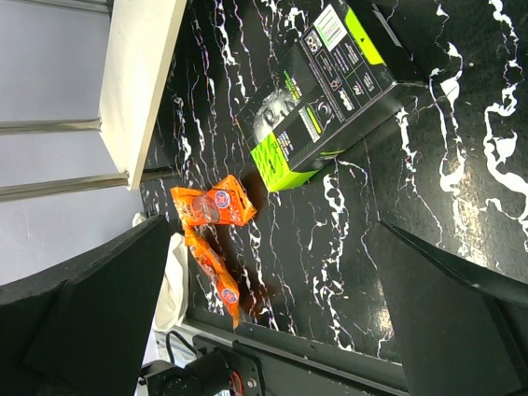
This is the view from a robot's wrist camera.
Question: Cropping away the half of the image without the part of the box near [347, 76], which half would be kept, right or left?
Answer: Right.

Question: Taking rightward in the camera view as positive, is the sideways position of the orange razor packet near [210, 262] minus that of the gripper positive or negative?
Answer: Negative.

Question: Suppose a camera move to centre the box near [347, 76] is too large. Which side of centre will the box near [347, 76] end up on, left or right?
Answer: Left.

